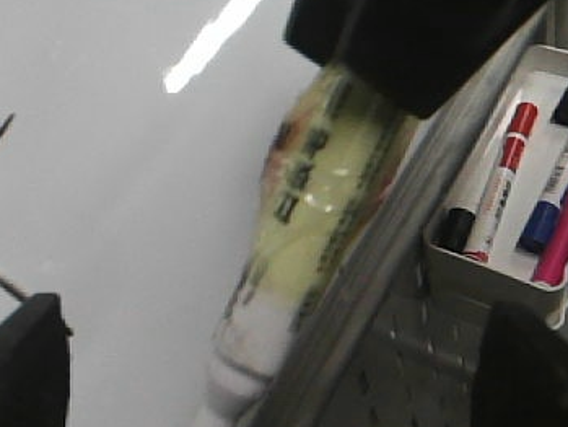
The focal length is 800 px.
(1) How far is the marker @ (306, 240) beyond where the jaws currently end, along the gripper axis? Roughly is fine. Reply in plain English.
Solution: 4 cm forward.
